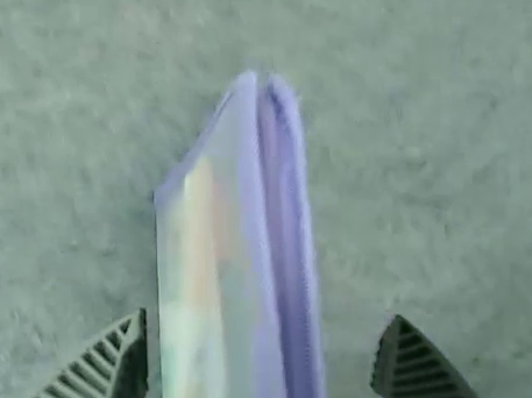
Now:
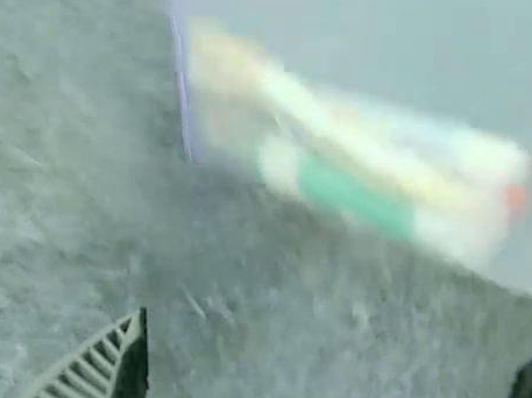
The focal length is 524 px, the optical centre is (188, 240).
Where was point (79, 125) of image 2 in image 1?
[29, 334]
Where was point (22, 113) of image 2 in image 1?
out of view
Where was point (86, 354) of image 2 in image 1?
on the gripper
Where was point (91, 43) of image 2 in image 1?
[32, 248]
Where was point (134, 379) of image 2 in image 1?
on the gripper
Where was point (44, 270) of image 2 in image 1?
out of view
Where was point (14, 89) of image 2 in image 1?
out of view
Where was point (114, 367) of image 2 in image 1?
on the gripper
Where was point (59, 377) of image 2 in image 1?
on the gripper
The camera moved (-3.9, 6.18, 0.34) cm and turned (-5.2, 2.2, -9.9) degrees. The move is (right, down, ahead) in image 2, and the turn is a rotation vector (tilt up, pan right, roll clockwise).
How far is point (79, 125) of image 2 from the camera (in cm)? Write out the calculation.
In image 1: (29, 334)
Lens distortion: small
Corrected for the turn = (29, 334) rotated by (5.2, -2.2, 9.9) degrees = (-1, 256)
Shift in y = 256 − 125 = 131 px
Pixels from centre = 256 − 240 = 16 px
Depth = (focal length × move down − pixels from centre × move ahead) / shift = (524 × 6.18 − 16 × 0.34) / 131 = (3238.32 − 5.44) / 131 = 3232.88 / 131 = 24.7 cm
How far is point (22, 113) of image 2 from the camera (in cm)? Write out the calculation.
In image 1: out of view, so can't triangulate
Depth ≈ 24.2 cm
